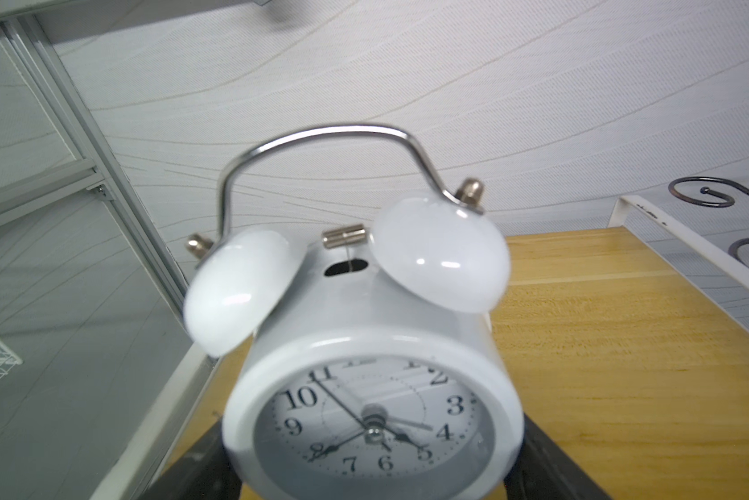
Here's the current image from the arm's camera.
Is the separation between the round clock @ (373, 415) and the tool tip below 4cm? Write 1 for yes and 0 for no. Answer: 1
